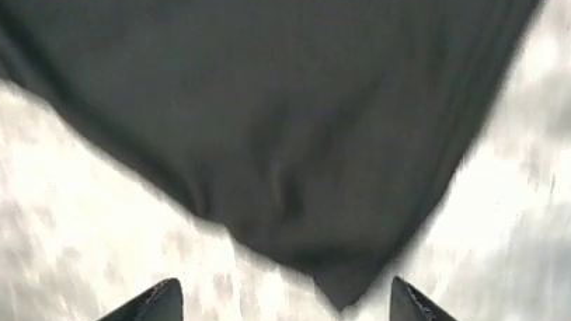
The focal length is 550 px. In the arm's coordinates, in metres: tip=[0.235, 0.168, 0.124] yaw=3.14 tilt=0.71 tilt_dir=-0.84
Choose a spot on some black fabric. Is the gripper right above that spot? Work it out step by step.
Black fabric: at (286, 55)
Spot straight below the gripper: (425, 183)
Error right in the image ~ -0.069 m
Error up in the image ~ 0.052 m
Image right, in the arm's axes = (cos(yaw), sin(yaw)) = (cos(3.14), sin(3.14)) = (-1.000, 0.002)
Image up, in the arm's axes = (-sin(yaw), cos(yaw)) = (-0.002, -1.000)
Move = error right * image right + error up * image up = -0.069 * (-1.000, 0.002) + 0.052 * (-0.002, -1.000) = (0.069, -0.052) m
Target = tip + move = (0.235, 0.168) + (0.069, -0.052) = (0.304, 0.116) m
Distance to move = sqrt(0.069**2 + (-0.052)**2) = 0.086 m
Lined up (within 0.02 m)? 0.086 >= 0.02, so no
